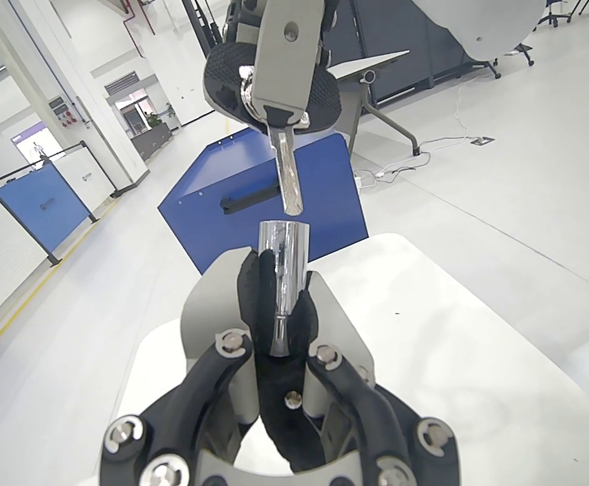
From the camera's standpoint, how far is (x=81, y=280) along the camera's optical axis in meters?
2.855

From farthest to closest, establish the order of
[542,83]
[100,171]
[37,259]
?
1. [100,171]
2. [37,259]
3. [542,83]

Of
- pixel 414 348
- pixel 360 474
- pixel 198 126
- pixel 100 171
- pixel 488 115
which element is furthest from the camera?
pixel 198 126

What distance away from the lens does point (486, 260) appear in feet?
4.389

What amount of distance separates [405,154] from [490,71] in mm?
2432

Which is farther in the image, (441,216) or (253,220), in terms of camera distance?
(441,216)

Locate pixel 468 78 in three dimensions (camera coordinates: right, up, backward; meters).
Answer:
(2.193, 2.074, -3.996)

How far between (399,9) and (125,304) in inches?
171.09

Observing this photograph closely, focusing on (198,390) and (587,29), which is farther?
(587,29)

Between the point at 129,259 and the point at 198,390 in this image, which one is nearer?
the point at 198,390

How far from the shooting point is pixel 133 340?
1706mm

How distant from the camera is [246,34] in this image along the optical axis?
0.136 meters

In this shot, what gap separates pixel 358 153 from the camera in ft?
10.086

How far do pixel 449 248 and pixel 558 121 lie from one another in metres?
1.631

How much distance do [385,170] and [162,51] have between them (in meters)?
5.996

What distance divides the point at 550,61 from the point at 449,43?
3.833 feet

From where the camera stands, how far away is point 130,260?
9.261ft

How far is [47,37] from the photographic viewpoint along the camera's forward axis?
14.373 ft

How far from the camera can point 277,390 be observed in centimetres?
10.0

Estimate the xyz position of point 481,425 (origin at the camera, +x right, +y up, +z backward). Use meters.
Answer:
(0.190, -0.182, -0.282)

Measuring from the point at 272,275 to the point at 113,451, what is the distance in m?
0.073

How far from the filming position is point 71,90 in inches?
187.23

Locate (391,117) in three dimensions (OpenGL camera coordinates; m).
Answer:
(1.121, 1.451, -3.676)
